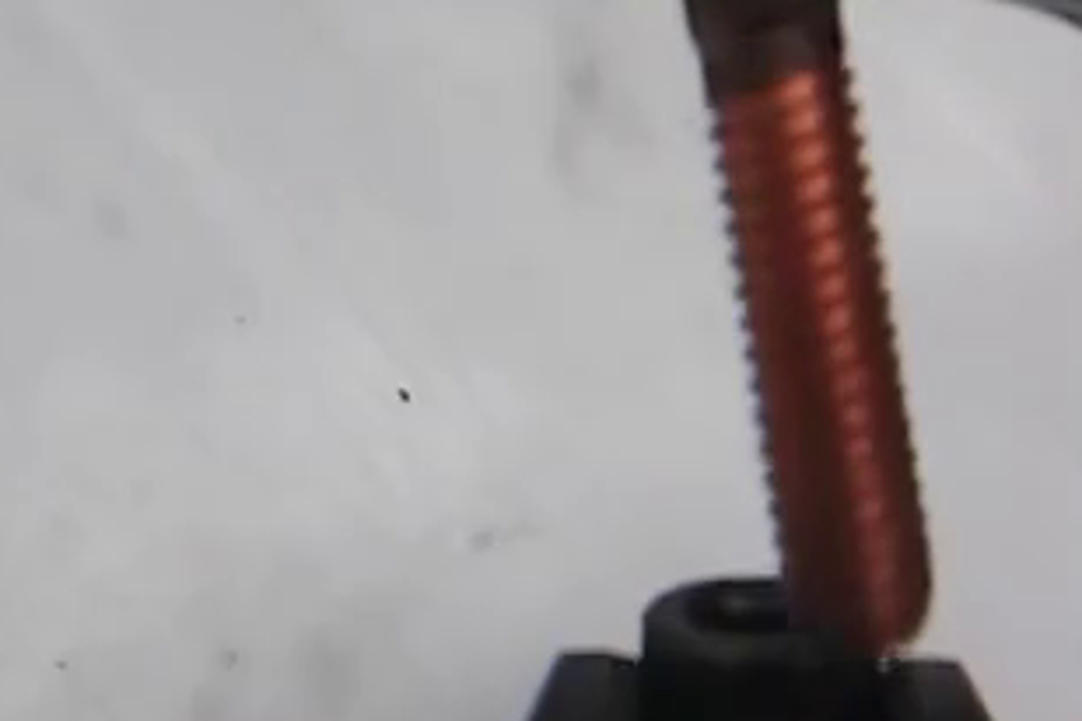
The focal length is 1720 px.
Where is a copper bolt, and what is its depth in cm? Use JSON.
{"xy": [814, 281], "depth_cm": 9.8}
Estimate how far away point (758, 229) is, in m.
0.098
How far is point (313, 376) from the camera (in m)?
0.379
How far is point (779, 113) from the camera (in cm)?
9.6
